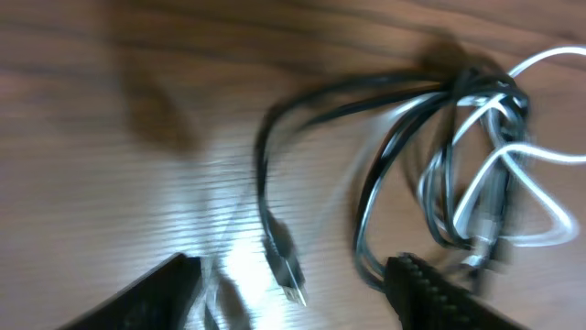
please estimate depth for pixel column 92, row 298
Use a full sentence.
Relative to the camera, pixel column 92, row 298 sits at a depth of 140 millimetres.
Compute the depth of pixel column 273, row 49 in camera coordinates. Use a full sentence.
Along the camera's viewing axis, pixel column 273, row 49 is 132 millimetres out.
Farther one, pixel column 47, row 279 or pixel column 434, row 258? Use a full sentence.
Of pixel column 47, row 279 and pixel column 434, row 258, the more remote from the camera is pixel column 434, row 258.
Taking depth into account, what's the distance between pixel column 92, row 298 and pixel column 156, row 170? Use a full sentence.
Pixel column 92, row 298 and pixel column 156, row 170 are 70 millimetres apart.
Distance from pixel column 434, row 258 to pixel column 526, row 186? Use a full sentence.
The segment joining pixel column 526, row 186 and pixel column 434, row 258 has a length of 84 millimetres.
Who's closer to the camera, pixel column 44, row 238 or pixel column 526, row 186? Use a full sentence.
Of pixel column 44, row 238 and pixel column 526, row 186, the one in front from the camera's view is pixel column 44, row 238.
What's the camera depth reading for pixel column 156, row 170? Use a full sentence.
Pixel column 156, row 170 sits 132 millimetres from the camera.
